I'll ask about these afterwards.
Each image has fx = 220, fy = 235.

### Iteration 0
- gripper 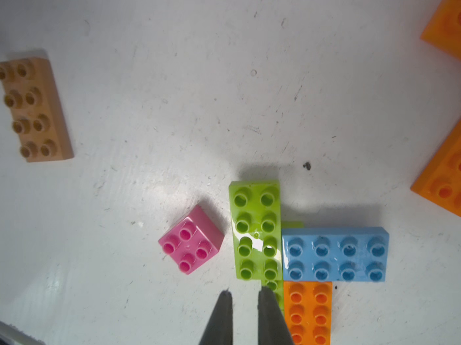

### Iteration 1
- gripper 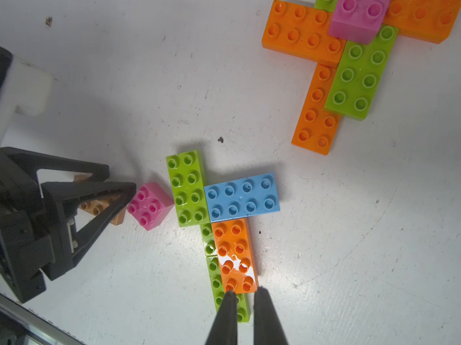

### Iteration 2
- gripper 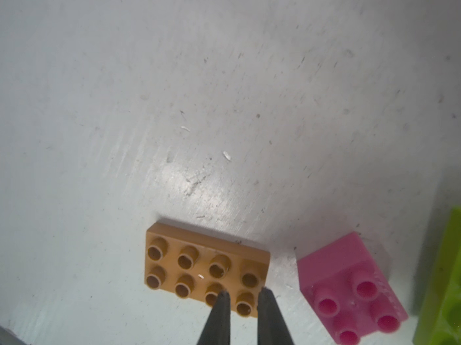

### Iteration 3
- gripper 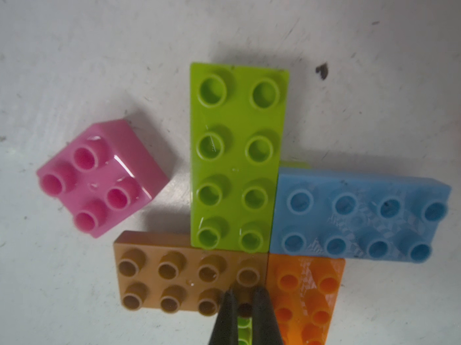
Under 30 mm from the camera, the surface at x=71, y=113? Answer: No.
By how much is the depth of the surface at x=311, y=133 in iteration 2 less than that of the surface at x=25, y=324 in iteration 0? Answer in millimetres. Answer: 117 mm.
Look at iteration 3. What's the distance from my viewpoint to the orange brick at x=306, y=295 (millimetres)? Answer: 94 mm.
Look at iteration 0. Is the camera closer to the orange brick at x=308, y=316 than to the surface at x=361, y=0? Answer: No.
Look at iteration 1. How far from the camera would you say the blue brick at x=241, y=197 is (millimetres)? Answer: 191 mm.
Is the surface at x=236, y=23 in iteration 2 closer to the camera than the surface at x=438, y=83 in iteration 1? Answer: Yes.
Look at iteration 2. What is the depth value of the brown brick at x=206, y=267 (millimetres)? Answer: 111 mm.
